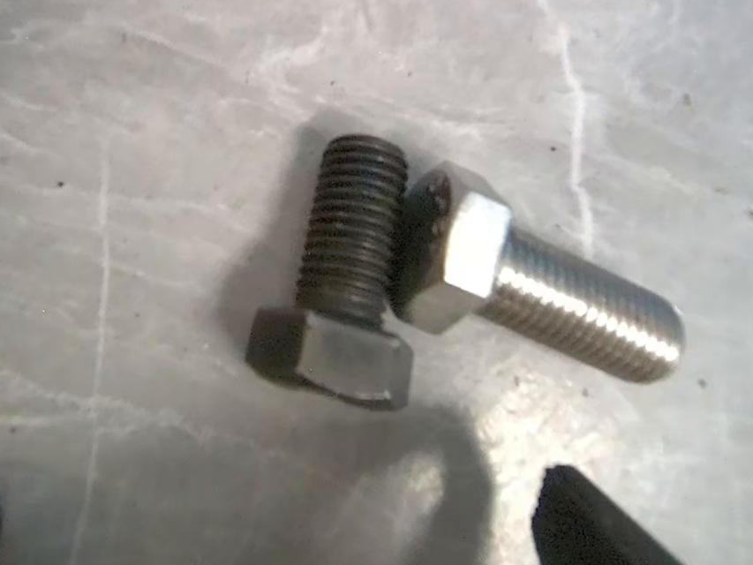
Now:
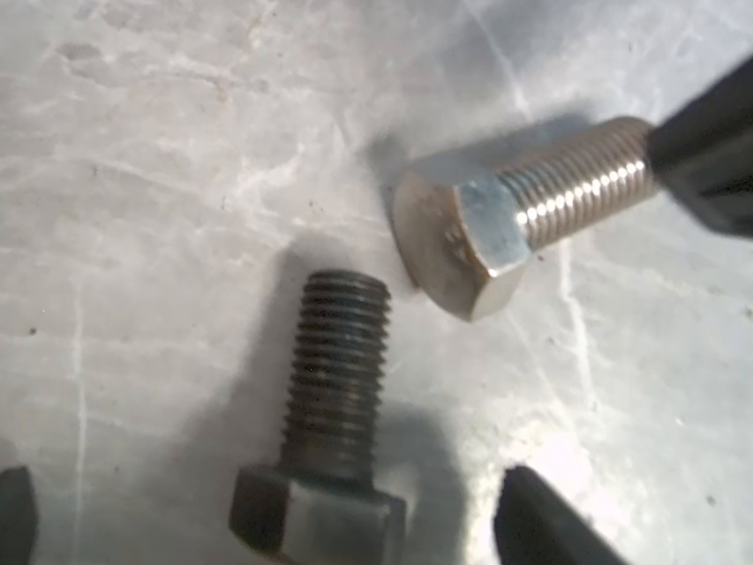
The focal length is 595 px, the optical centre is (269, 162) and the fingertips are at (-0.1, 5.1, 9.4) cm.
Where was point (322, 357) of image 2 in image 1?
[340, 211]
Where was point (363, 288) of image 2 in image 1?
[382, 150]
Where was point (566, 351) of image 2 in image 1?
[572, 237]
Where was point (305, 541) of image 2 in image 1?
[320, 361]
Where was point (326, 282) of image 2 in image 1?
[346, 145]
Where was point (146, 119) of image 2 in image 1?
out of view
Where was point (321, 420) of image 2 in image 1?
[337, 265]
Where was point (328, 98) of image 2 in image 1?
out of view
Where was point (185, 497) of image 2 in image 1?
[201, 345]
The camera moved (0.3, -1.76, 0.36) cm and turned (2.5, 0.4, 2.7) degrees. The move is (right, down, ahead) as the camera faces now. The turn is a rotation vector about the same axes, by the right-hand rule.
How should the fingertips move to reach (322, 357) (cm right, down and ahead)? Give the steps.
In image 1: (340, 211)
Lens distortion: small
With the camera's turn undone = (340, 211) rotated by (-2.5, -0.4, -2.7) degrees = (339, 234)
Parallax in y = 234 − 357 = -123 px
Pixels from centre = 234 − 162 = 72 px
Depth = (focal length × move down − pixels from centre × move ahead) / parallax = (595 × (-1.76) − 72 × 0.36) / (-123) = (-1047.2 − 25.92) / (-123) = -1073.12 / (-123) = 8.7 cm
Right of the camera ≈ 0.8 cm
Down from the camera ≈ 2.7 cm
From the fingertips = (right, down, depth) − fingertips = (0.8, 2.7, 8.7) − (-0.1, 5.1, 9.4) = (0.9, -2.4, -0.7) cm
Would the fingertips close on that exact spot? no
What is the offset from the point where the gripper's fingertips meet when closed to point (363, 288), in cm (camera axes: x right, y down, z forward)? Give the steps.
In image 1: (382, 150)
Lens distortion: small
With the camera's turn undone = (382, 150) rotated by (-2.5, -0.4, -2.7) degrees = (378, 171)
Parallax in y = 171 − 288 = -117 px
Pixels from centre = 171 − 162 = 9 px
Depth = (focal length × move down − pixels from centre × move ahead) / parallax = (595 × (-1.76) − 9 × 0.36) / (-117) = (-1047.2 − 3.24) / (-117) = -1050.44 / (-117) = 9.0 cm
Right of the camera = (x − centre x) × depth / focal length = (363 − 269) × 9.0 / 595 = 1.4 cm
Down from the camera = (y − centre y) × depth / focal length = (288 − 162) × 9.0 / 595 = 1.9 cm
From the fingertips = (right, down, depth) − fingertips = (1.4, 1.9, 9.0) − (-0.1, 5.1, 9.4) = (1.5, -3.2, -0.4) cm
Would the fingertips close on that exact spot? no
